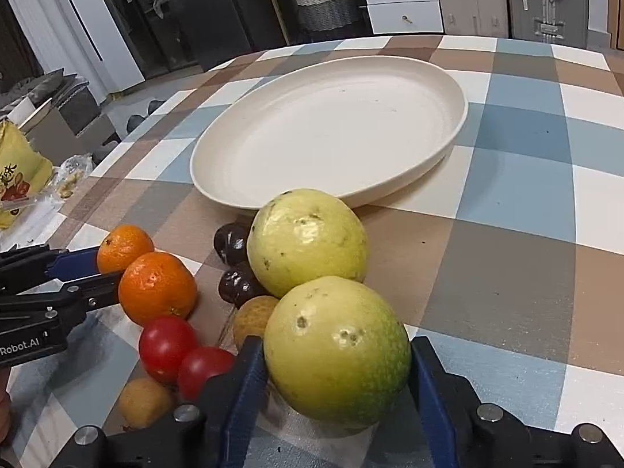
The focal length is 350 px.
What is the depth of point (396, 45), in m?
0.35
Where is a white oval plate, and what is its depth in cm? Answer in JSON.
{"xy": [353, 128], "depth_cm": 24.5}
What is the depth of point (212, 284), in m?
0.19
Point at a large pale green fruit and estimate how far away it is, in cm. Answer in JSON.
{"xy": [337, 346], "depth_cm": 9.7}
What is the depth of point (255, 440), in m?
0.13
